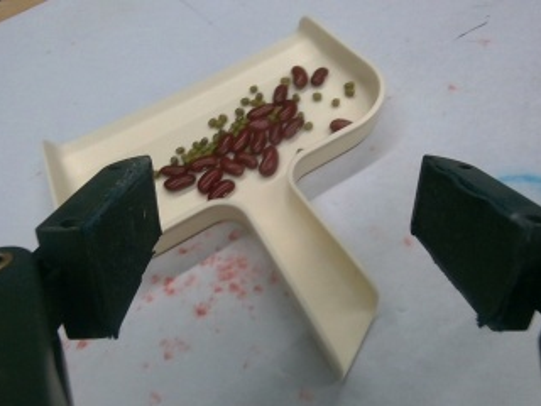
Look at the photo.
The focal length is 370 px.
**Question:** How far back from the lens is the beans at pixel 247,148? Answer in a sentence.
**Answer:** The beans at pixel 247,148 is at a depth of 0.196 metres.

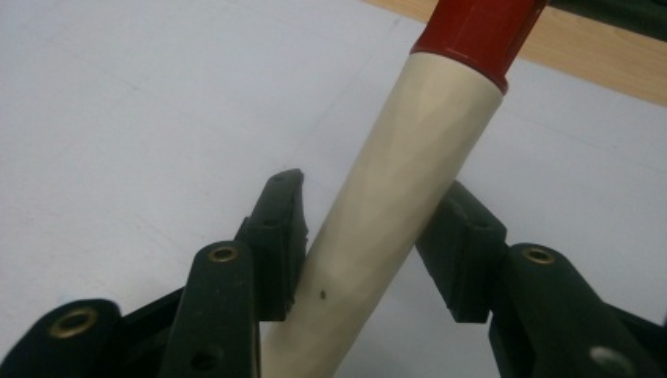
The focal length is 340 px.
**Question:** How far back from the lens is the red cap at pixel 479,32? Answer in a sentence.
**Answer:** The red cap at pixel 479,32 is at a depth of 0.074 metres.

